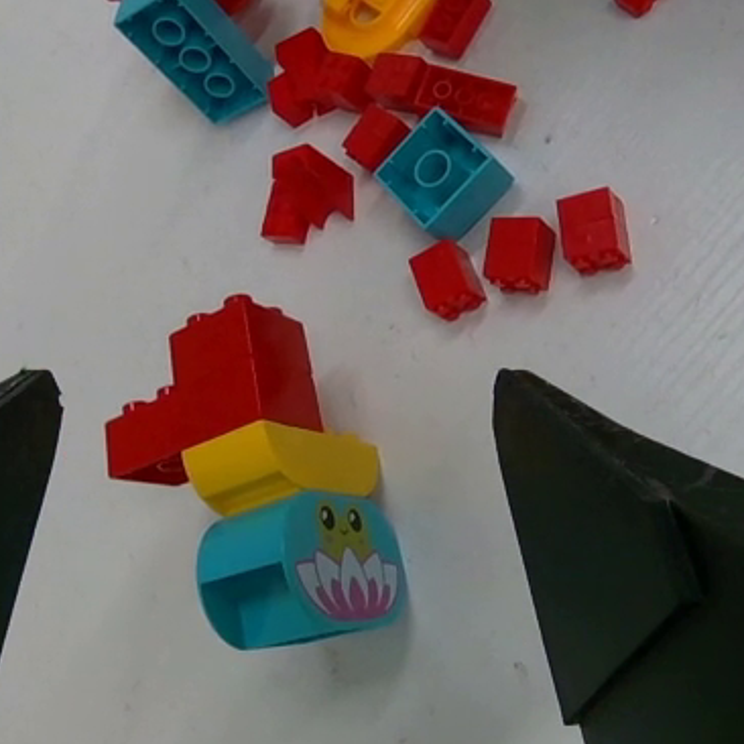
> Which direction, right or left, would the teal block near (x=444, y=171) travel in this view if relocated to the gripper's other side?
left
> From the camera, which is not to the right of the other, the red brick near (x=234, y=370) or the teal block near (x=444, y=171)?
the red brick
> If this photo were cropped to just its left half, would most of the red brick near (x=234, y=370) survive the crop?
yes
